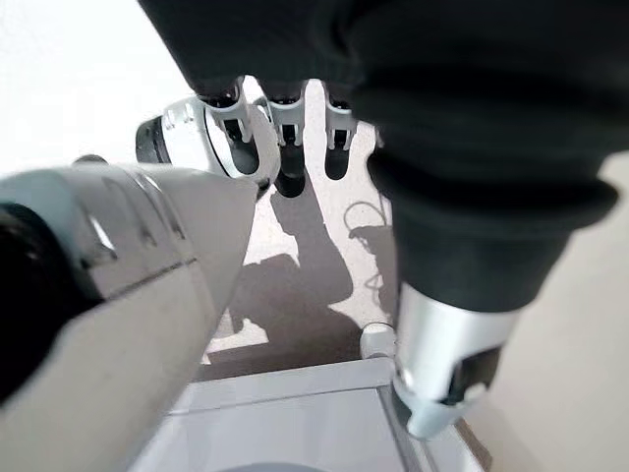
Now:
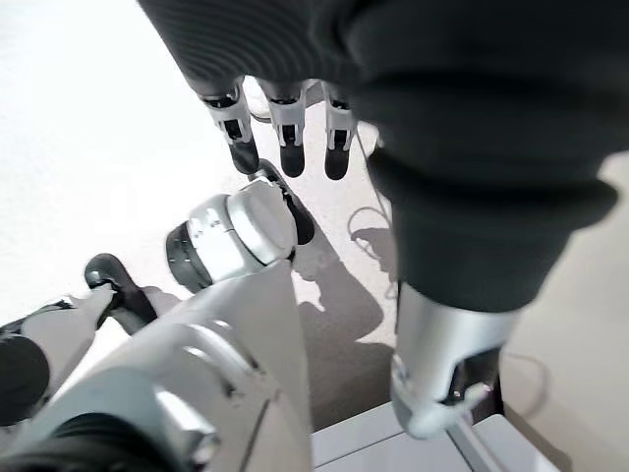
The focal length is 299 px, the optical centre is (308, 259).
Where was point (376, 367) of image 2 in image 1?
[336, 333]
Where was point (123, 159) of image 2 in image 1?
[129, 66]
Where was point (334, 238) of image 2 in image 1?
[323, 199]
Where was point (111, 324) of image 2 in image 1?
hidden
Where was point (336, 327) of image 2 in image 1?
[306, 287]
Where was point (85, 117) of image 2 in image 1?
[100, 12]
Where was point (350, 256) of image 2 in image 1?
[334, 221]
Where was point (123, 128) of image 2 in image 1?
[135, 32]
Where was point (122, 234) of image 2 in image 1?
[115, 143]
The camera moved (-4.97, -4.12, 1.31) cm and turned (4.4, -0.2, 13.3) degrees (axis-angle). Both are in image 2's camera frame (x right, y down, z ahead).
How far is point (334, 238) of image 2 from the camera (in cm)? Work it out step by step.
Match in image 1: (323, 199)
Lens distortion: small
With the camera's turn undone = (323, 199) rotated by (-4.4, 0.2, -13.3) degrees = (312, 220)
Parallax in x = 312 - 334 = -22 px
Pixels from centre = 312 - 308 = 4 px
Depth = (focal length * move right - pixels from centre * move ahead) / parallax = (299 * (-4.97) - 4 * 1.31) / (-22) = (-1486.03 - 5.24) / (-22) = -1491.27 / (-22) = 67.8 cm
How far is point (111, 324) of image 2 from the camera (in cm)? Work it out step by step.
Match in image 1: hidden, so can't triangulate
Depth by eye ≈ 67.9 cm
